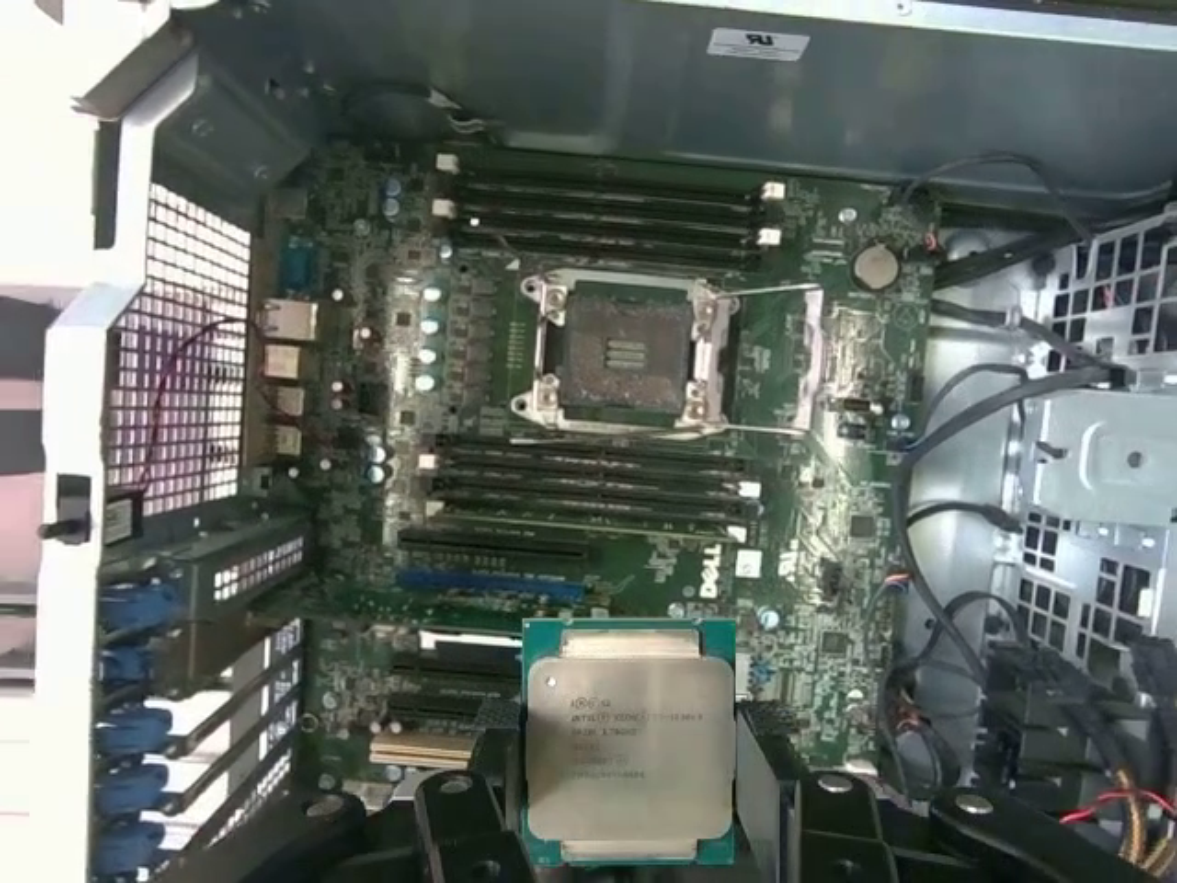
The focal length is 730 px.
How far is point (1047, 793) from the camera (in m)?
0.285
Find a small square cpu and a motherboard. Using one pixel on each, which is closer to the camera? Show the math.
Small square cpu: at (628, 698), depth ≈ 14.7 cm
Motherboard: at (582, 385), depth ≈ 34.8 cm
Comparison: 14.7 < 34.8
Closer: small square cpu
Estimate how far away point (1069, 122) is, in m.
0.267
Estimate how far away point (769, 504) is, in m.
0.355
